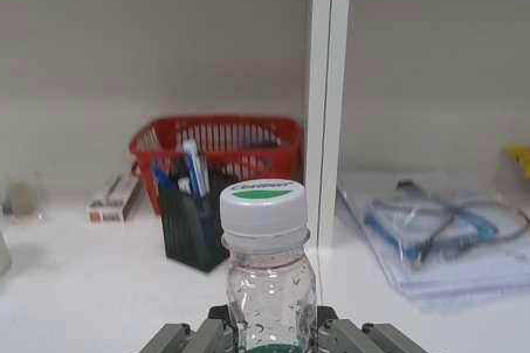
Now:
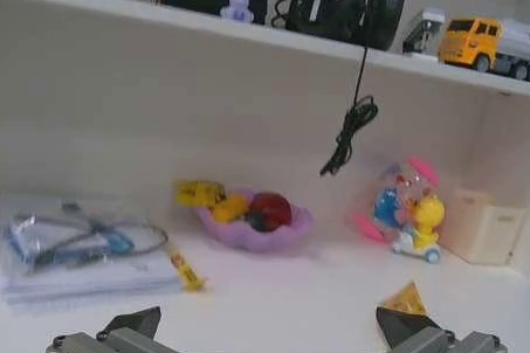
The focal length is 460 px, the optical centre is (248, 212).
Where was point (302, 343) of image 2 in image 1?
out of view
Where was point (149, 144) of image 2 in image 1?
[477, 108]
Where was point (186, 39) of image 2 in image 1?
out of view
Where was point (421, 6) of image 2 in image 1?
out of view
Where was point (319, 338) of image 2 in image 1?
out of view
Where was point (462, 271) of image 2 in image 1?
out of view
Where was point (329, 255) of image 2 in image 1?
out of view
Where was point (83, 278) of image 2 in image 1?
[469, 272]
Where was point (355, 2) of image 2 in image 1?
out of view
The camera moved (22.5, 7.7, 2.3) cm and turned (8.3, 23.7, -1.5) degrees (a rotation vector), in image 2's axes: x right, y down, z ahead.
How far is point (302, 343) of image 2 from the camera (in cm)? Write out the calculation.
Same point in image 1: out of view, so can't triangulate
Estimated depth ≈ 53.3 cm
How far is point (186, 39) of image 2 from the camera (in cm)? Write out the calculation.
Same point in image 1: out of view, so can't triangulate
Estimated depth ≈ 78.6 cm
